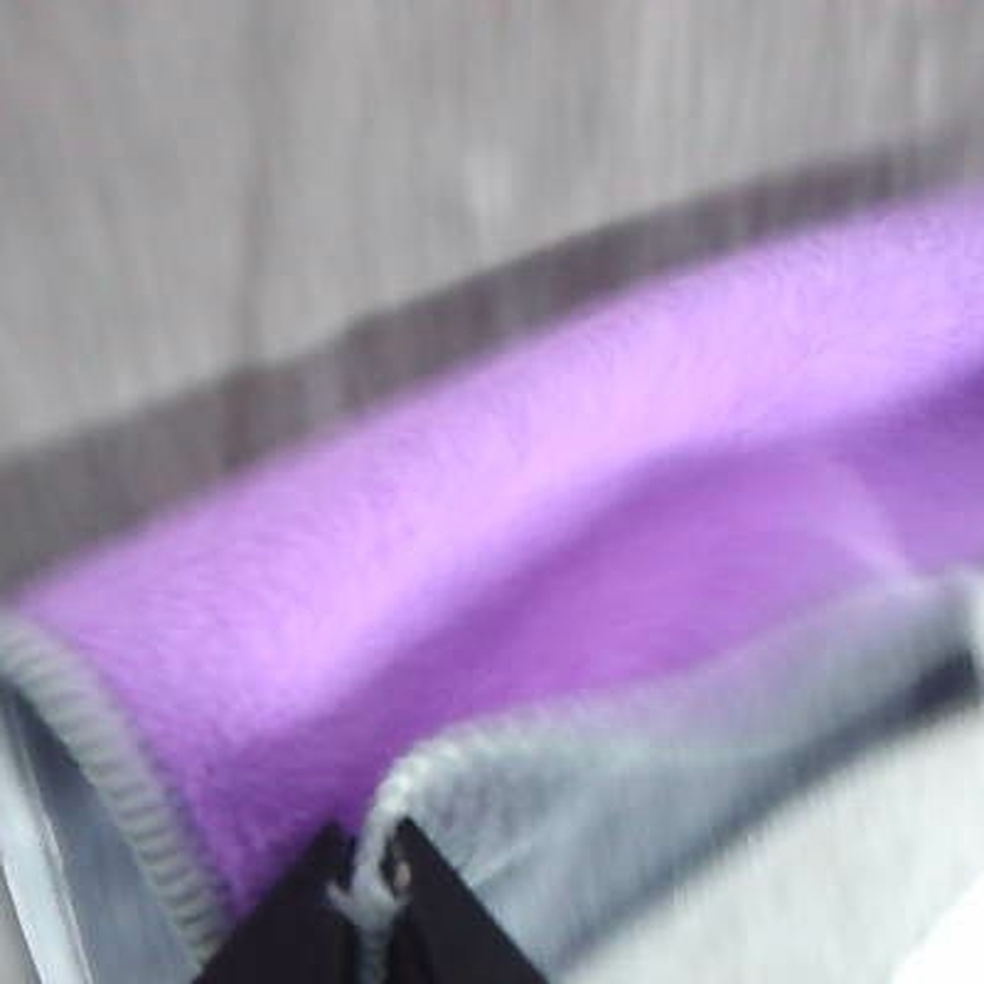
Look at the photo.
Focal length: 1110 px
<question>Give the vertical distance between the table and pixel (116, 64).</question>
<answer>0.0 cm</answer>
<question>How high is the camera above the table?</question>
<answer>12.3 cm</answer>
